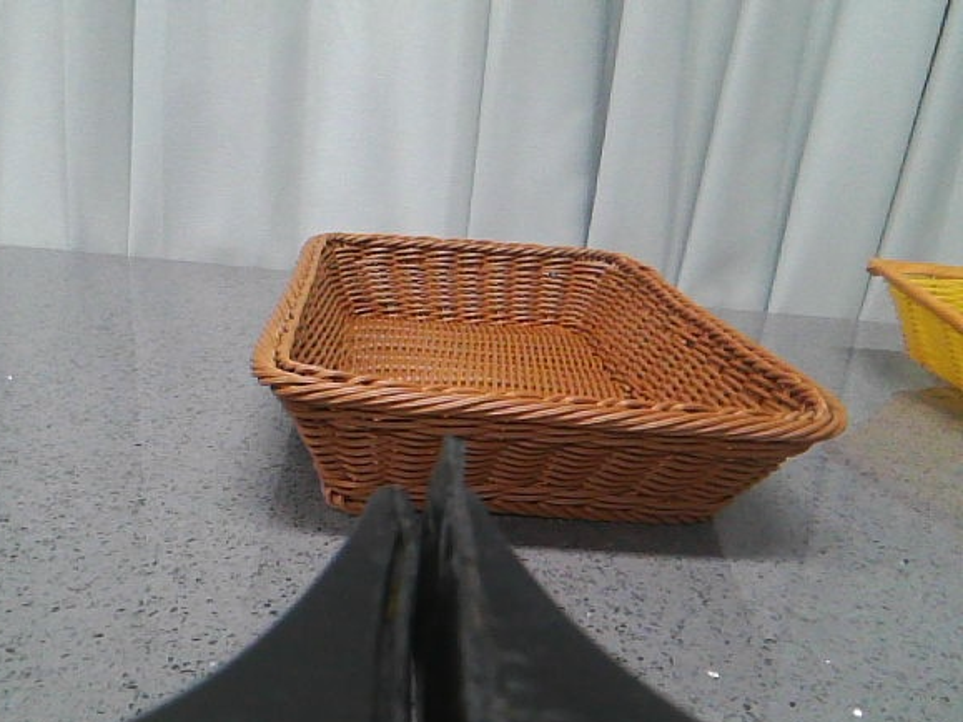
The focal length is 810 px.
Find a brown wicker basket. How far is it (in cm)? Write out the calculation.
Position in the image: (564, 440)
Edges: (253, 368), (828, 391)
Size in pixels = √((828 − 253)² + (391 − 368)²) = 575 px
Real size ≈ 24.0 cm
Depth = focal length × real size / size in pixels = 810 × 24.0 / 575 = 33.8 cm
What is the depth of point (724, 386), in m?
0.41
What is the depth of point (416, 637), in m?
0.10
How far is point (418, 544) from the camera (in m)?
0.12
